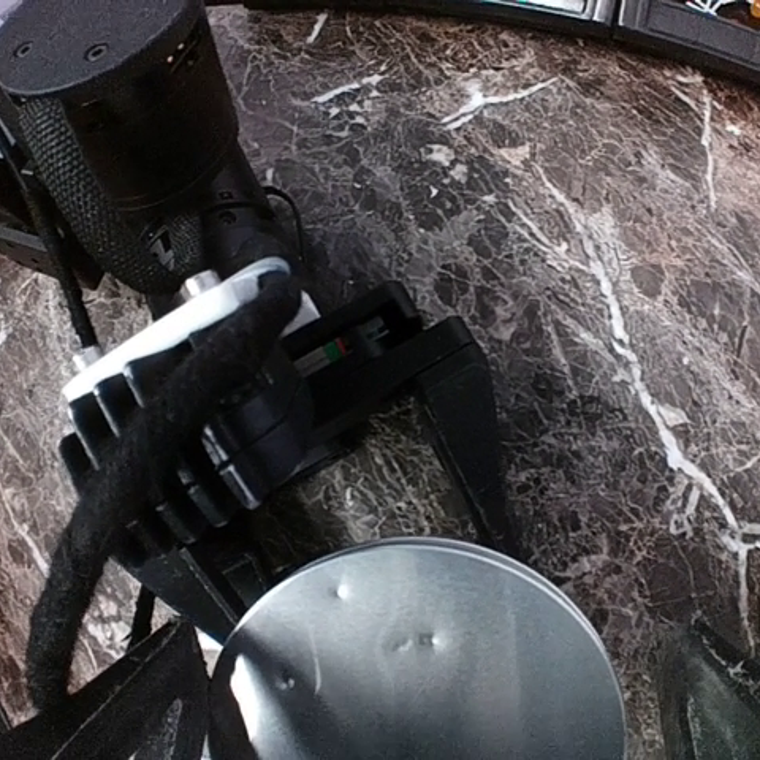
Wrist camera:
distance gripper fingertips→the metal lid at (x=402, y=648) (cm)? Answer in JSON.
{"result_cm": 0.6}
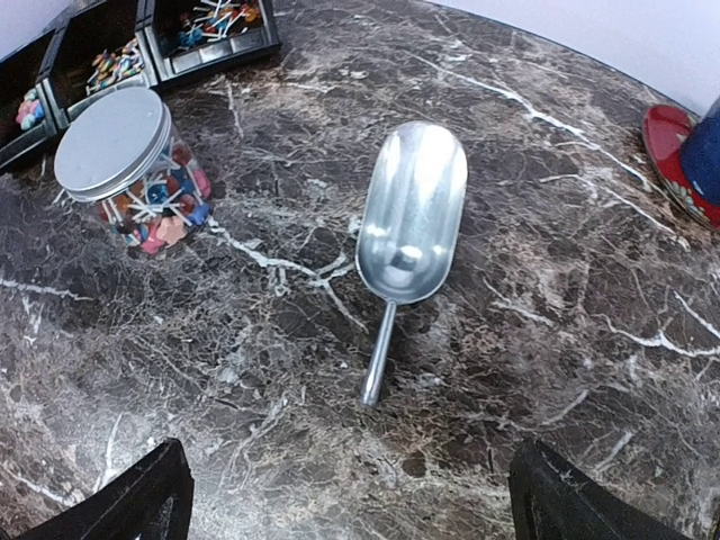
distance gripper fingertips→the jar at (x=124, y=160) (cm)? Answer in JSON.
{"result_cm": 19.7}
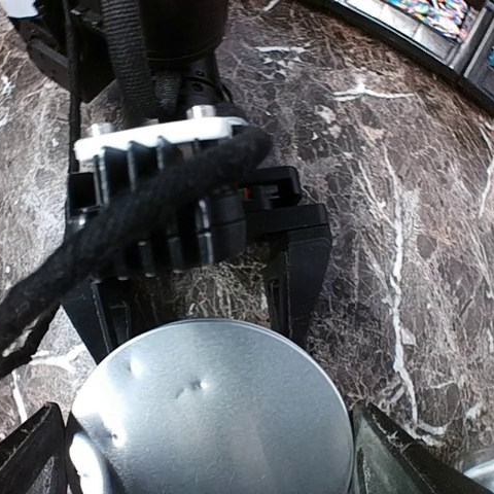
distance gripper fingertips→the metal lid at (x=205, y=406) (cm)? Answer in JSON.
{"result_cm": 1.1}
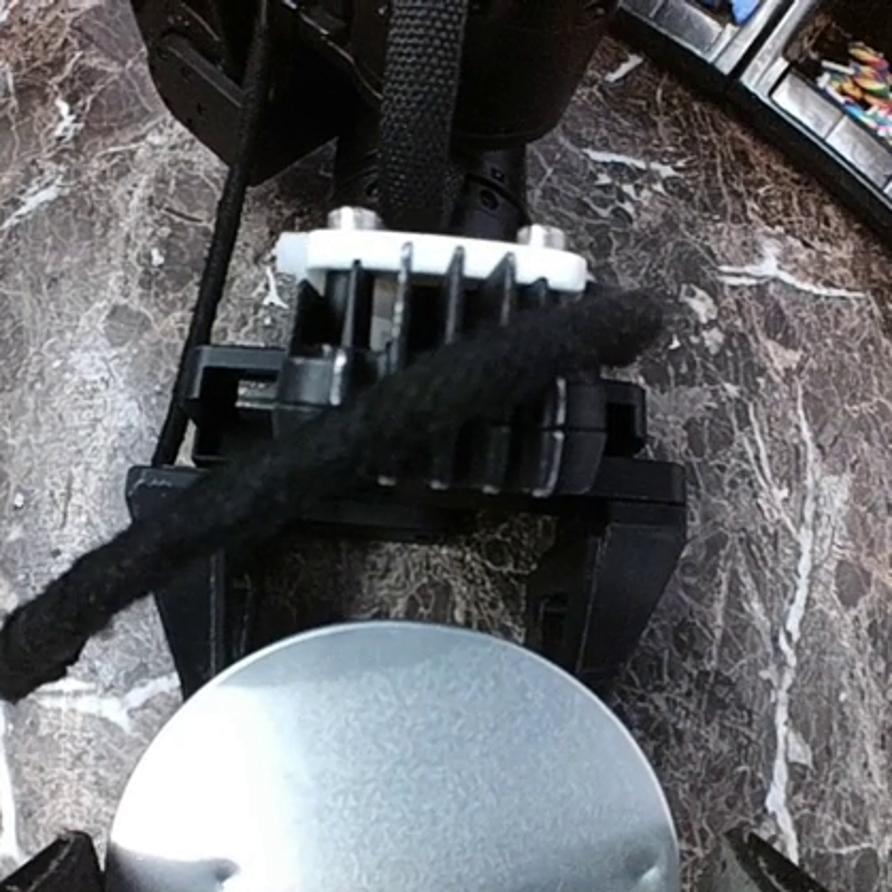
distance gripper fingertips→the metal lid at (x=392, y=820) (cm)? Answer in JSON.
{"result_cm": 0.9}
